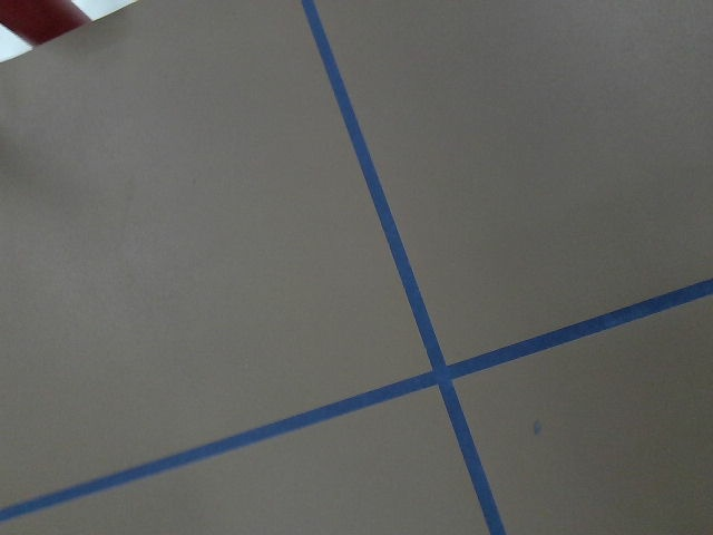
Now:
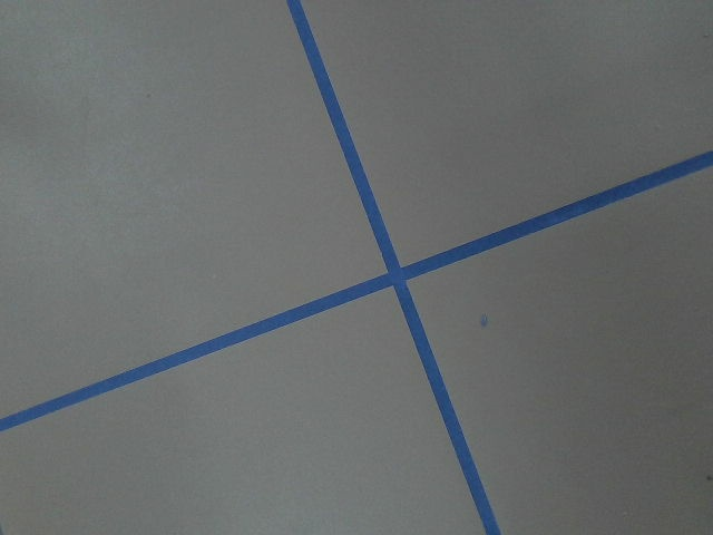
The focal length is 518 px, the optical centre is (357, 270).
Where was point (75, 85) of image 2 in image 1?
[121, 167]
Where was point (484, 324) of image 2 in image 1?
[537, 432]
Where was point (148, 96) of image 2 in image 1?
[193, 180]
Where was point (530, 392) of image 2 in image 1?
[590, 513]
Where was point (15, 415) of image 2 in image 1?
[19, 508]
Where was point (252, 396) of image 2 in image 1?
[278, 501]
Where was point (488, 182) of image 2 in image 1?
[539, 279]
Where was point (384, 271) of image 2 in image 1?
[429, 368]
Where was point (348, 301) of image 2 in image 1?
[388, 399]
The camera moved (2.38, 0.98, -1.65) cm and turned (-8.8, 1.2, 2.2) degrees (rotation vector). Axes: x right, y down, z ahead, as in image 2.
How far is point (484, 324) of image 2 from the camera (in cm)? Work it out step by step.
Same point in image 1: (537, 432)
Lens distortion: small
Without the rotation = (537, 432) rotated by (8.8, -1.2, -2.2) degrees = (523, 341)
Parallax in x = 523 - 484 = 39 px
Pixels from centre = 523 - 357 = 166 px
Depth = (focal length × move right - pixels from centre × move ahead) / parallax = (518 × 2.38 - 166 × (-1.65)) / 39 = (1232.84 - (-273.9)) / 39 = 1506.74 / 39 = 38.6 cm
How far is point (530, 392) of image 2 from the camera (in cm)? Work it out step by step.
Same point in image 1: (590, 513)
Lens distortion: small
Without the rotation = (590, 513) rotated by (8.8, -1.2, -2.2) degrees = (572, 412)
Parallax in x = 572 - 530 = 42 px
Pixels from centre = 572 - 357 = 215 px
Depth = (focal length × move right - pixels from centre × move ahead) / parallax = (518 × 2.38 - 215 × (-1.65)) / 42 = (1232.84 - (-354.75)) / 42 = 1587.59 / 42 = 37.8 cm
